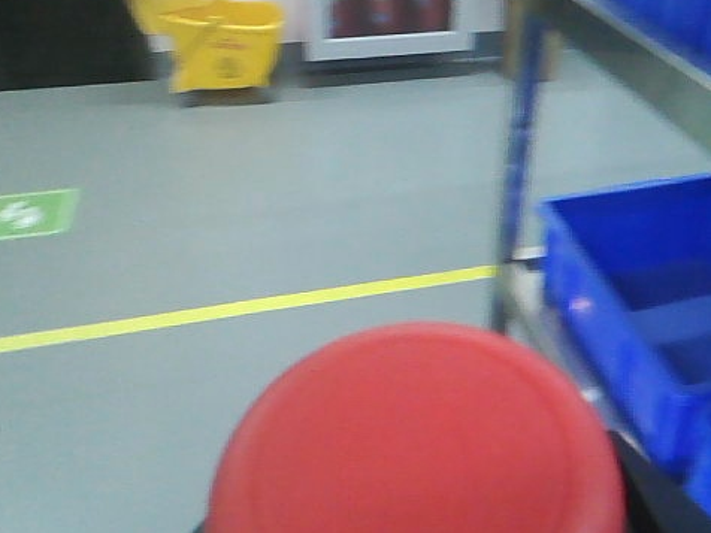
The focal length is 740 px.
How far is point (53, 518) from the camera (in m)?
1.359
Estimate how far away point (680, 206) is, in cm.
125.6
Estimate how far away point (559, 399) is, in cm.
9.0
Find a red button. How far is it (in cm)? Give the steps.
Position in the image: (415, 514)
Opposite edges: (211, 496), (622, 496)
Span in the image = 622 - 211 = 411 px
Actual span ≈ 4.4 cm
Distance from the camera = focal length × actual span / span in the image = 740 × 4.4 / 411 = 7.9 cm
